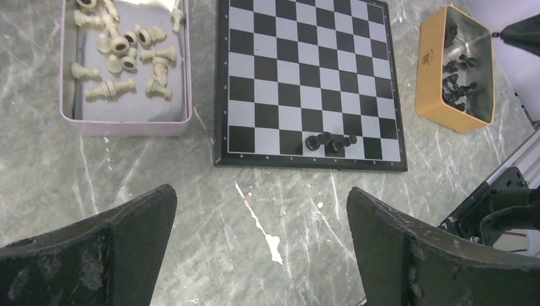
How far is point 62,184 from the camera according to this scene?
11.47 inches

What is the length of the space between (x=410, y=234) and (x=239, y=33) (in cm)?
35.1

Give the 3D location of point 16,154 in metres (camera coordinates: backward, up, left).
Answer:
(-0.283, -0.001, 0.244)

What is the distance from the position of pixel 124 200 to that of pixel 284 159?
0.598ft

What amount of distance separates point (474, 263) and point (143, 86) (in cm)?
35.0

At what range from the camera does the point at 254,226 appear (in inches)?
13.80

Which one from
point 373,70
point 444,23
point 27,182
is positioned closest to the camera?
point 27,182

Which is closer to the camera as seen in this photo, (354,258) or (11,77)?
(11,77)

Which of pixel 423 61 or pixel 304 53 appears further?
pixel 423 61

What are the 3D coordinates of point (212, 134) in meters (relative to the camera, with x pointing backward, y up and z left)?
(-0.355, 0.022, 0.069)

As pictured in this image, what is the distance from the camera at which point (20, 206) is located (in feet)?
0.906

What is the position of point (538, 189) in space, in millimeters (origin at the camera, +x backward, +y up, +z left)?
(-410, -52, -380)

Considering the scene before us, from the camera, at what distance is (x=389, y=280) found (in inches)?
3.70

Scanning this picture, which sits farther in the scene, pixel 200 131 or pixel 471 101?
pixel 471 101

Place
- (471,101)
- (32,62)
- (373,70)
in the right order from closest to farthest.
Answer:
1. (32,62)
2. (373,70)
3. (471,101)

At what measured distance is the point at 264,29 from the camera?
0.391 m

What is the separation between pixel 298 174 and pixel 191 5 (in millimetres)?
257

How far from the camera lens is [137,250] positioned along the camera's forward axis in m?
0.108

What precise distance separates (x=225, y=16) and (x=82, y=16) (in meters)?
0.158

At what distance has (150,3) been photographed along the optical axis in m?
0.357

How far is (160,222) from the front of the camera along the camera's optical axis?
0.129 m

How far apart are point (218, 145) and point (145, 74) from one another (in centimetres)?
11.8

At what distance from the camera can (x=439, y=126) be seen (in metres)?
0.495
